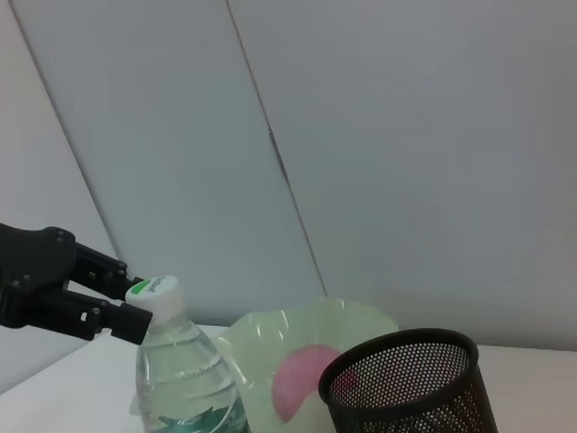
### Tell me how wide the white cap is. [millimeters]
26 mm.

